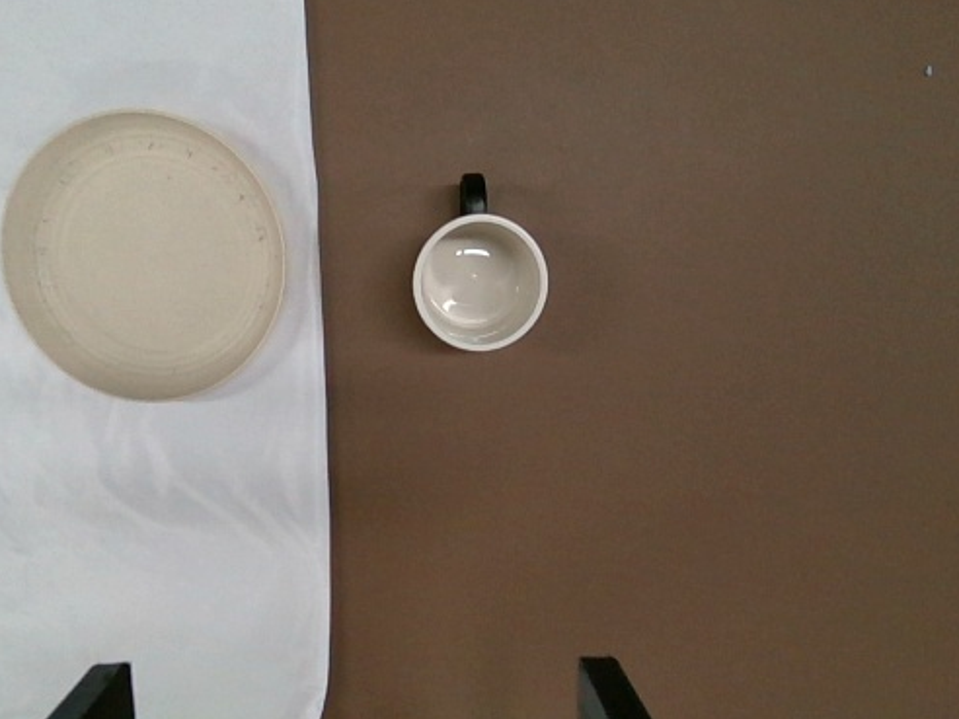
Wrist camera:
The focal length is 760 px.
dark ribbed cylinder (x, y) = Not in view
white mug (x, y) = 478,285
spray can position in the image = No spray can visible
